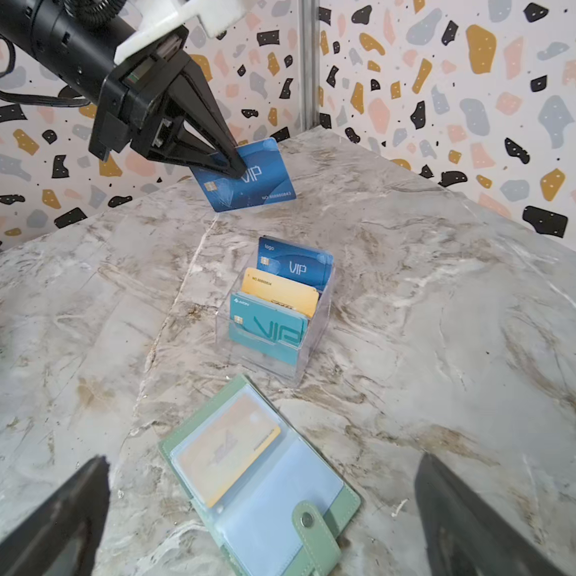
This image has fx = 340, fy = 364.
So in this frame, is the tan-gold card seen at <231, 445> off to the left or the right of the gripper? left
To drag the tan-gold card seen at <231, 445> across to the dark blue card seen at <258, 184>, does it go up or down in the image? up
